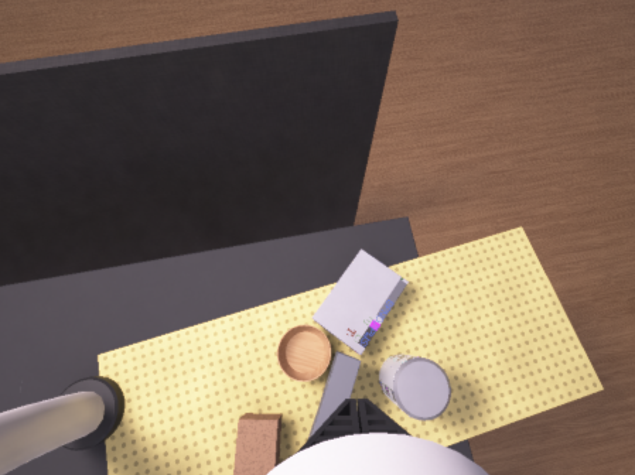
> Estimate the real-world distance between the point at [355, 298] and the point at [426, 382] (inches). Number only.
5.8
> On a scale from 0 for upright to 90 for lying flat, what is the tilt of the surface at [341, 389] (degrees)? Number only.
90
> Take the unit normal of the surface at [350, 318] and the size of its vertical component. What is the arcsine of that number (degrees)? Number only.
90
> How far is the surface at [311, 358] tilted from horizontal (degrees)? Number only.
1
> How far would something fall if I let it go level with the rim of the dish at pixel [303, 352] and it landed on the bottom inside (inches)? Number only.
1.1
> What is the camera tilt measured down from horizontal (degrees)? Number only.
73
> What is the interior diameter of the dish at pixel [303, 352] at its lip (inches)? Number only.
2.9
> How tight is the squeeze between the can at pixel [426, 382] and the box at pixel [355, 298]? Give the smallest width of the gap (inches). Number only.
1.4
